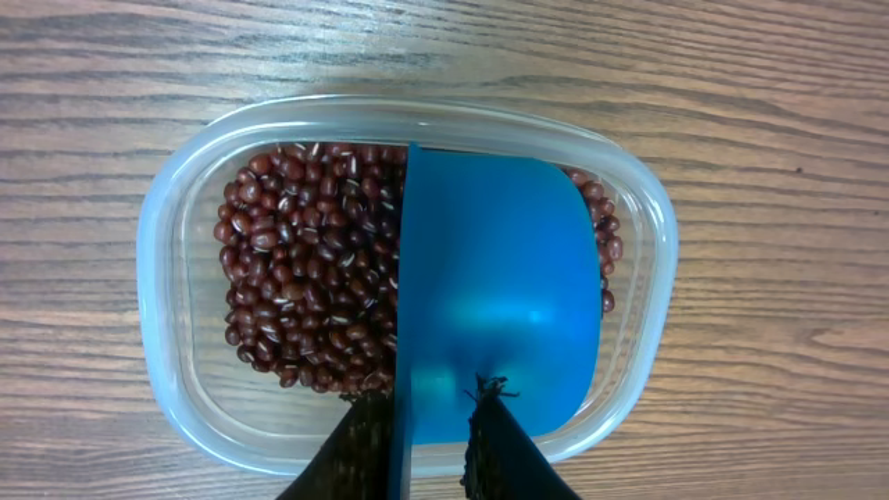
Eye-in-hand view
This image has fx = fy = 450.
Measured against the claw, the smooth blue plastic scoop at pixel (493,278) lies right.
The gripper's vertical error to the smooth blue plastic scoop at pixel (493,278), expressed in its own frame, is 23 millimeters up.
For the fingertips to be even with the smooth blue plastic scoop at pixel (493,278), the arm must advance 17 millimeters.
